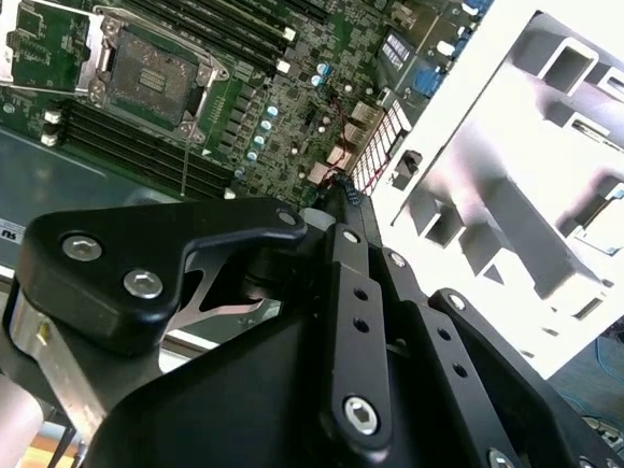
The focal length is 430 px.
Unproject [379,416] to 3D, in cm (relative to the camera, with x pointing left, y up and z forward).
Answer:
(-1.1, -2.9, 6.7)

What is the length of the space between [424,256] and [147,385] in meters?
0.39

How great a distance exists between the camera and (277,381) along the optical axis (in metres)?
0.07

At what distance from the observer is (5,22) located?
26.0 cm

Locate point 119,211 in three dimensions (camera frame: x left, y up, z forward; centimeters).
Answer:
(4.1, 0.5, 9.0)

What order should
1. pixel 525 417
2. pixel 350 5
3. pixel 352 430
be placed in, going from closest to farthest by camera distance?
1. pixel 352 430
2. pixel 525 417
3. pixel 350 5

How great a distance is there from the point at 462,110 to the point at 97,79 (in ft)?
0.90

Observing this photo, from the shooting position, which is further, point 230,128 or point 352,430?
point 230,128

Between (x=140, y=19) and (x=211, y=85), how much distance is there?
64 mm

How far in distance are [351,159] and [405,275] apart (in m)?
0.21

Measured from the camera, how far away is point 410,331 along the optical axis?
0.10m

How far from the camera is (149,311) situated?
0.07 meters

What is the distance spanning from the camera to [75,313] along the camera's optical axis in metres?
0.07

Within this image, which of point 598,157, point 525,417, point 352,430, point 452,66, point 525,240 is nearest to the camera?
point 352,430

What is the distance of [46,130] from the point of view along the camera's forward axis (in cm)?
32.9

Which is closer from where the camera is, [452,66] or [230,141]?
[452,66]

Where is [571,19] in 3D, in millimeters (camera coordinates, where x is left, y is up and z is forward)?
(-188, 155, 305)

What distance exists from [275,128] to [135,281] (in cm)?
28.2

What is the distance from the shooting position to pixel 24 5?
301 millimetres

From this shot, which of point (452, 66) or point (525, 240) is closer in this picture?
point (452, 66)

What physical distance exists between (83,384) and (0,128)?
368 millimetres

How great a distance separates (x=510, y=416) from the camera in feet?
0.31

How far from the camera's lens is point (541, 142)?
35.6 cm
